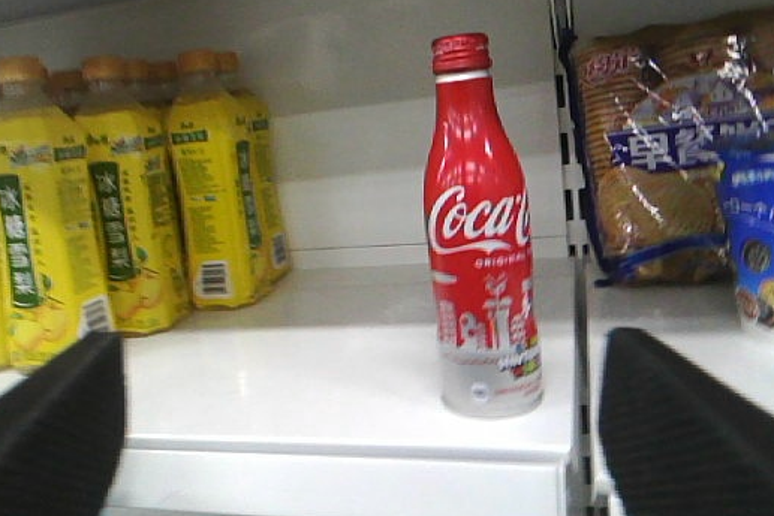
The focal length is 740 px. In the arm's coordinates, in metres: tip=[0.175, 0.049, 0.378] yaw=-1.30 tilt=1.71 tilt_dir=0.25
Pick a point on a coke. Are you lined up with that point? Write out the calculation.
Coke: pixel (475, 184)
Where the gripper would land if lowered straight down: below the picture
Offset right in the picture: about 0.053 m
Offset up in the picture: about 0.230 m
Picture right, in the arm's axes = (cos(yaw), sin(yaw)) = (cos(-1.30), sin(-1.30)) = (0.267, -0.964)
Picture up, in the arm's axes = (-sin(yaw), cos(yaw)) = (0.964, 0.267)
Move = offset right * picture right + offset up * picture up = 0.053 * (0.267, -0.964) + 0.230 * (0.964, 0.267) = (0.236, 0.010) m
Goal = tip + move = (0.175, 0.049) + (0.236, 0.010) = (0.411, 0.059) m
Distance to move = sqrt(0.236^2 + 0.010^2) = 0.236 m
Lined up (within 0.02 m)? 0.236 >= 0.02, so no
